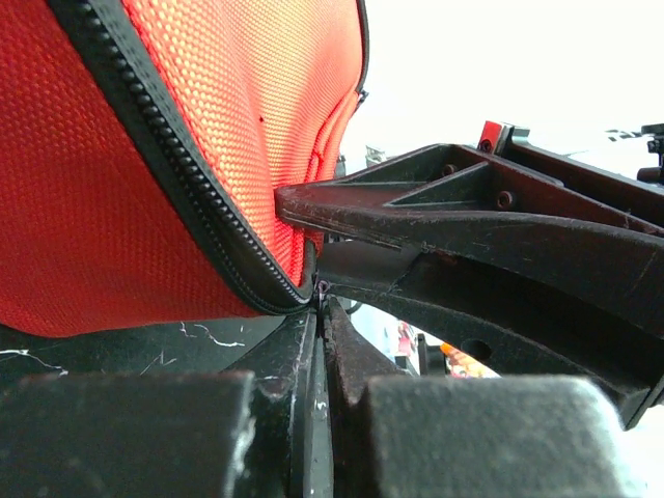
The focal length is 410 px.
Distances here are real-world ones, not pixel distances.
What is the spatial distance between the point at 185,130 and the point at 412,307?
0.095 metres

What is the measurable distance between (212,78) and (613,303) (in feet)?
0.372

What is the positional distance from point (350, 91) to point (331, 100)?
0.114ft

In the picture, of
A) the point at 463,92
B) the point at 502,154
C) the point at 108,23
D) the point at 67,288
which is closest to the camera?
the point at 108,23

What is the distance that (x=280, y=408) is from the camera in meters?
0.043

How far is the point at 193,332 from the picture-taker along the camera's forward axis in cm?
21.1

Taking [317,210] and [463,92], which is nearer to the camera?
[317,210]

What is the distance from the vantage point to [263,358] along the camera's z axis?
0.086 m

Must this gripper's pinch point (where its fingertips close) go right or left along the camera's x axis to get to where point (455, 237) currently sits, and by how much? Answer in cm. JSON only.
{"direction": "right", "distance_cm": 4.2}

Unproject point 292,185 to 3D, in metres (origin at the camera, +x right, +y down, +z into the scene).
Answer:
(-0.012, -0.024, 0.145)

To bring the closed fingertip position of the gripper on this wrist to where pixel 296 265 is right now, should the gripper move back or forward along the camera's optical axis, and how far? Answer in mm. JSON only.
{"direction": "back", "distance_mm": 23}

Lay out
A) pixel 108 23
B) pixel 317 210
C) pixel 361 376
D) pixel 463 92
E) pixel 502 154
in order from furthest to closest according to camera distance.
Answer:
pixel 463 92, pixel 502 154, pixel 317 210, pixel 361 376, pixel 108 23

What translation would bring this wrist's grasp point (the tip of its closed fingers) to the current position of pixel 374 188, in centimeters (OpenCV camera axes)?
(2.0, -4.3, 0.4)

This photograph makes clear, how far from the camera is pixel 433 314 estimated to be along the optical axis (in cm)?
13.7

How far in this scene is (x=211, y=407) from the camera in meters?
0.032

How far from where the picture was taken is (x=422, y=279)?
0.476 ft

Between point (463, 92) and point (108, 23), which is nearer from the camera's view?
point (108, 23)

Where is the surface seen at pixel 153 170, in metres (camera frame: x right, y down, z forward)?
(-0.031, -0.015, 0.073)

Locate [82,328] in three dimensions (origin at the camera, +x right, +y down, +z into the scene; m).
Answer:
(-0.076, 0.024, 0.126)

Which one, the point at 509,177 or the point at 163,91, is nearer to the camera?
the point at 163,91

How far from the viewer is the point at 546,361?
12.4 cm

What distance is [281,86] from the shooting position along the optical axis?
146mm

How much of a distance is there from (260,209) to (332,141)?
11.4cm

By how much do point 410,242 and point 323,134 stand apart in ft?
0.302

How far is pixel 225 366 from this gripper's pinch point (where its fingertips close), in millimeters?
114

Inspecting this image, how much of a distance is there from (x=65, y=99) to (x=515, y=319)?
133 millimetres

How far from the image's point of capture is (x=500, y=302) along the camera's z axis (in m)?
0.139
